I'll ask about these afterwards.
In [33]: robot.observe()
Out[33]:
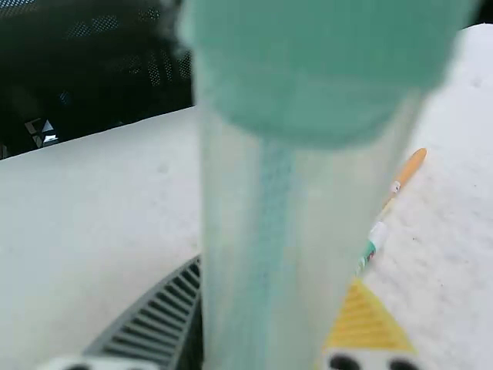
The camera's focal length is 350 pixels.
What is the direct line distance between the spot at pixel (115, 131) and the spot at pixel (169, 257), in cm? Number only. 21.6
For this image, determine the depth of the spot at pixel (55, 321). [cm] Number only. 24.0
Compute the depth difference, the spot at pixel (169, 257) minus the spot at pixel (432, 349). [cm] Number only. 6.9
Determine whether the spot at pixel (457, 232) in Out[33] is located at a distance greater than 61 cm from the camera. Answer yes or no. no
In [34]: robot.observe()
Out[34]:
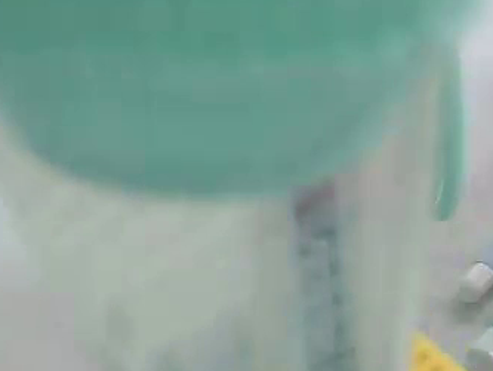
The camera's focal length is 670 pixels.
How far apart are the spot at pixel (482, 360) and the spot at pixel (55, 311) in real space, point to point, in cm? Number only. 16.2
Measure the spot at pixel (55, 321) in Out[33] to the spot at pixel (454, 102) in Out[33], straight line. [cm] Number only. 45.6
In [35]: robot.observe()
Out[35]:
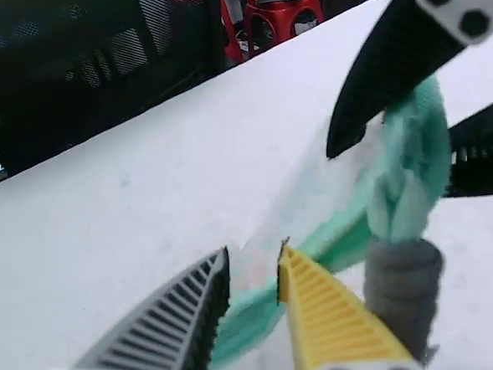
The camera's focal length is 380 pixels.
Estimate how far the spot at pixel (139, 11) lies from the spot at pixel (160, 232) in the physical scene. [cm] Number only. 36.7
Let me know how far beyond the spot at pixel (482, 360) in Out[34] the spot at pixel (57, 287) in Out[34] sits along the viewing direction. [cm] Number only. 5.3
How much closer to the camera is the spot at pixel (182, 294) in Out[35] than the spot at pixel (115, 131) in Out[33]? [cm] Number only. 31.7
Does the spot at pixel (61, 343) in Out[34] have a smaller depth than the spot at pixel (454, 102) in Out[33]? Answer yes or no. yes
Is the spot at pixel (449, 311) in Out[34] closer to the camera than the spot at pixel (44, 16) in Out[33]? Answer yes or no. yes
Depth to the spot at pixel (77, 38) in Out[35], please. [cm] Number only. 50.7
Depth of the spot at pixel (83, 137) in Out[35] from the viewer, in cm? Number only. 60.8
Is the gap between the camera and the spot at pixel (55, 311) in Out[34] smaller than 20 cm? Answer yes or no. no
